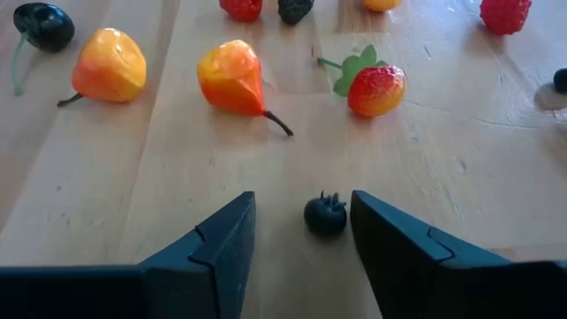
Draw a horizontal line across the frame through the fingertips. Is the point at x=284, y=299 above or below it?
below
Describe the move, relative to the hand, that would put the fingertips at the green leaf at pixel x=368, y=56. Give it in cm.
right by 3.0, then up by 5.3, then forward by 4.5
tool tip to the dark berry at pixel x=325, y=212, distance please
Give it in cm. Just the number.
0.8
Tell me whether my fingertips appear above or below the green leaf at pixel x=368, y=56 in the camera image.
below
